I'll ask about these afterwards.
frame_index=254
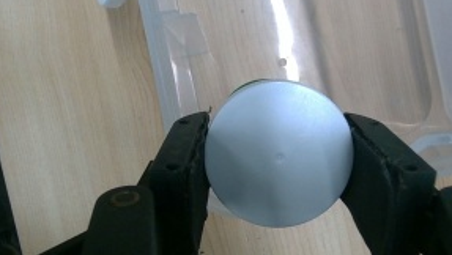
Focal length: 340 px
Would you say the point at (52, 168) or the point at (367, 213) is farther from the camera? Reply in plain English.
It would be the point at (52, 168).

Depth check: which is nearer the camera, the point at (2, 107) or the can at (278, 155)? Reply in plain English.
The nearer one is the can at (278, 155).

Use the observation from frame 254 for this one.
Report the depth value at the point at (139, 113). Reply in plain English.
Around 25.8 cm.

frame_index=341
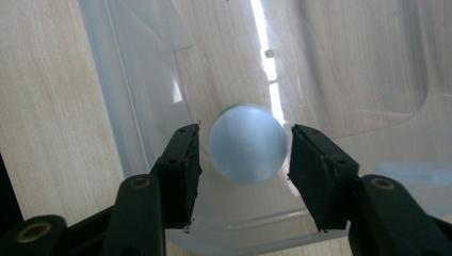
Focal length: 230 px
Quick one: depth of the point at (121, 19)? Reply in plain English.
Somewhere near 16.7 cm.

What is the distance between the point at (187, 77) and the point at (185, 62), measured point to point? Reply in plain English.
Best guess: 1.1 cm.

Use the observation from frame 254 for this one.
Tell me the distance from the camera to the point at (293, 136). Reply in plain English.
That's 8.6 cm.

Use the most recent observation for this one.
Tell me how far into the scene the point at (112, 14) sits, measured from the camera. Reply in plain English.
Its depth is about 16.7 cm.

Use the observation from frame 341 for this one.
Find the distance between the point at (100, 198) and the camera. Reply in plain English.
It's 18.2 cm away.

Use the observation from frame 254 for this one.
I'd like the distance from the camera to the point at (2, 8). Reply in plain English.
25.8 cm.

